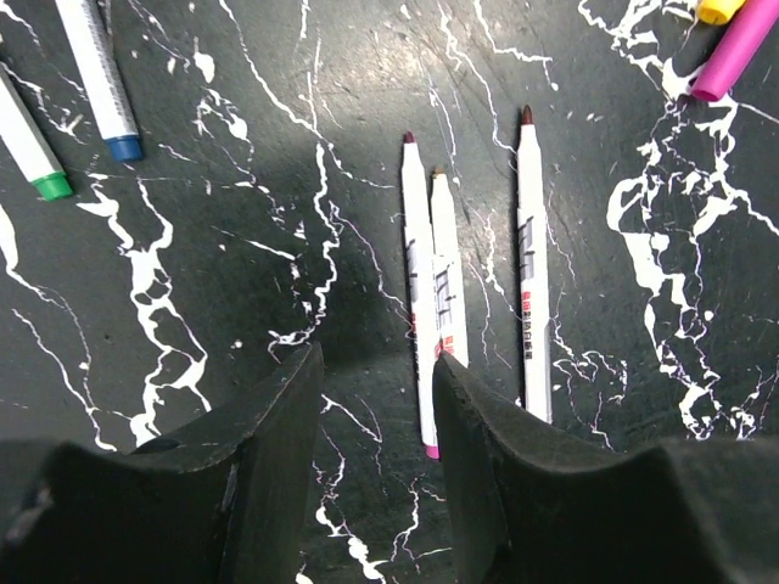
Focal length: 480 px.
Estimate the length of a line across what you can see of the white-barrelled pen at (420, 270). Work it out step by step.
Actual span ≈ 13.3 cm
Opposite edges: (409, 132), (437, 458)
Apparent span = √((437 - 409)² + (458 - 132)²) = 327 px
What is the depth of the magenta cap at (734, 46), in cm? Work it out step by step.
Actual span ≈ 1.2 cm
Opposite edges: (722, 39), (750, 57)
Apparent span = √((750 - 722)² + (57 - 39)²) = 33 px
Distance from the camera = focal length · actual span / apparent span = 480 · 1.2 / 33 = 17.5 cm
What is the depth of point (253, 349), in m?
0.191
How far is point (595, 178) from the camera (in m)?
0.181
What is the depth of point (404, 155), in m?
0.170
